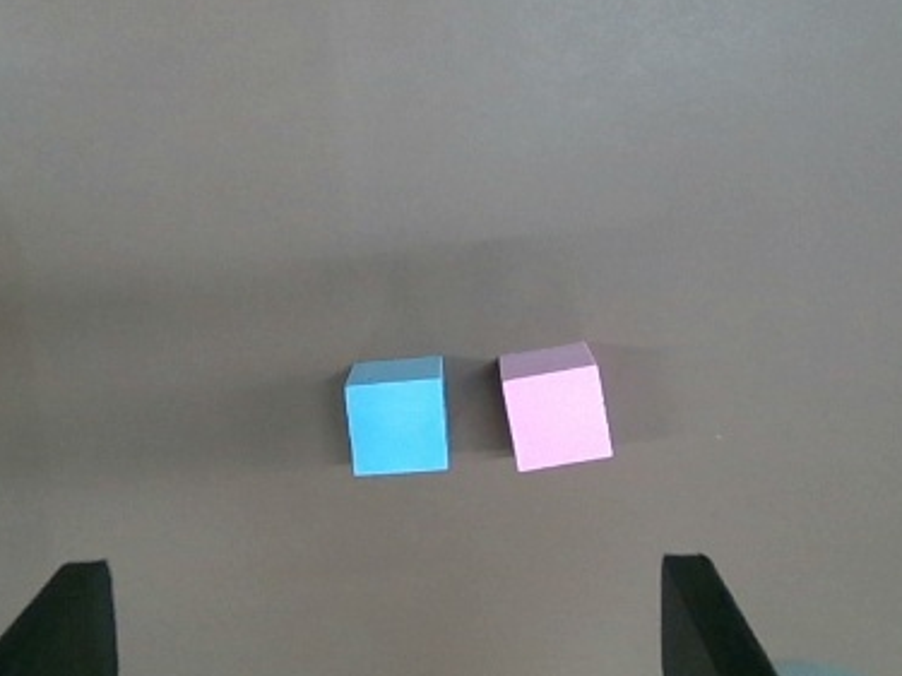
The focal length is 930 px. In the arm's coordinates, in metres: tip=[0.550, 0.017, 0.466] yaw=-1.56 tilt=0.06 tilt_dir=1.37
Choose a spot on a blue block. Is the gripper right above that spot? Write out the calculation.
Blue block: at (393, 398)
Spot straight below the gripper: (469, 250)
Error right in the picture ≈ -0.048 m
Error up in the picture ≈ -0.085 m
Picture right, in the arm's axes = (cos(yaw), sin(yaw)) = (cos(-1.56), sin(-1.56)) = (0.011, -1.000)
Picture up, in the arm's axes = (-sin(yaw), cos(yaw)) = (1.000, 0.011)
Move = error right * picture right + error up * picture up = -0.048 * (0.011, -1.000) + (-0.085) * (1.000, 0.011) = (-0.086, 0.047) m
Target = tip + move = (0.550, 0.017) + (-0.086, 0.047) = (0.464, 0.064) m
Distance to move = sqrt((-0.086)^2 + 0.047^2) = 0.098 m
Lined up (within 0.02 m)? 0.098 >= 0.02, so no
